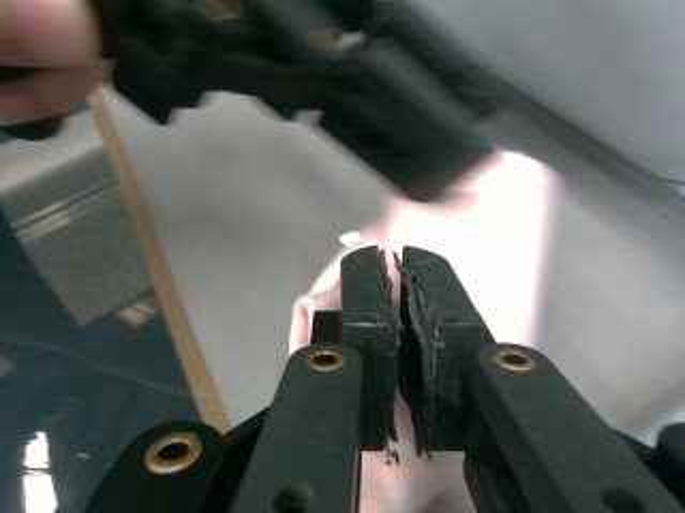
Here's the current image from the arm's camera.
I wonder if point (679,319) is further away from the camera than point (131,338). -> no
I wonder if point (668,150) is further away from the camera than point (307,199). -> no
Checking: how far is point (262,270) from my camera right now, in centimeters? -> 16.4cm
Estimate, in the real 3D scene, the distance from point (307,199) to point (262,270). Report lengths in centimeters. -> 3.5cm
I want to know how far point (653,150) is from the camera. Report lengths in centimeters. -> 14.9cm
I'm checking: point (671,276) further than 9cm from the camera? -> yes
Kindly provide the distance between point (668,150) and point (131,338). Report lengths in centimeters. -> 18.6cm
